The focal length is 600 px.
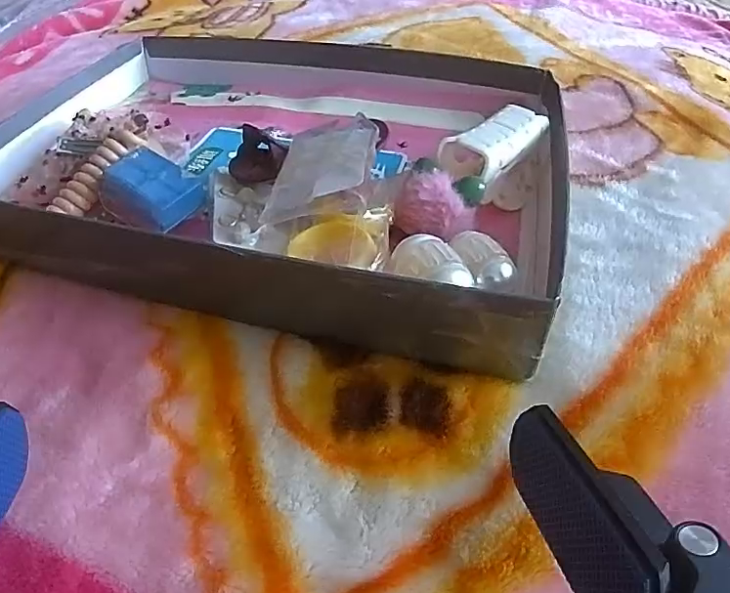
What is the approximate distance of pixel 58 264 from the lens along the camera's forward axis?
0.807 feet

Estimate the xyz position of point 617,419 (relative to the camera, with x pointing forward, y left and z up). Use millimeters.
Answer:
(200, -92, -45)

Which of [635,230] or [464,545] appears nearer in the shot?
[464,545]

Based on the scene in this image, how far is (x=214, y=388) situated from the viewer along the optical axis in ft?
0.709

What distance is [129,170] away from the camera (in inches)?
10.30

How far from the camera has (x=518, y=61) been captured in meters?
0.467

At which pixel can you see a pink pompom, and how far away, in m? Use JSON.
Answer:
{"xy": [435, 201], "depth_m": 0.250}

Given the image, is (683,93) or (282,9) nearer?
(683,93)

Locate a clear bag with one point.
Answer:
(322, 170)

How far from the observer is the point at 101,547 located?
0.553 ft

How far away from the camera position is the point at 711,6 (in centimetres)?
73.0

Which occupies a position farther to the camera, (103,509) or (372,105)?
(372,105)

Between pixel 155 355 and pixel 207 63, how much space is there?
27.1 centimetres

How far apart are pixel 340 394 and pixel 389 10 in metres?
0.483

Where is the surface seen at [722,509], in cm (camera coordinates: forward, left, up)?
(17.0, -12.5, -7.4)

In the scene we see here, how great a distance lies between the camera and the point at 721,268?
256mm

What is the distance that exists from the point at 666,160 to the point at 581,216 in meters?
0.098

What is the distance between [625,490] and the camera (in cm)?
8.6

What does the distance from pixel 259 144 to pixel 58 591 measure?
21.8cm
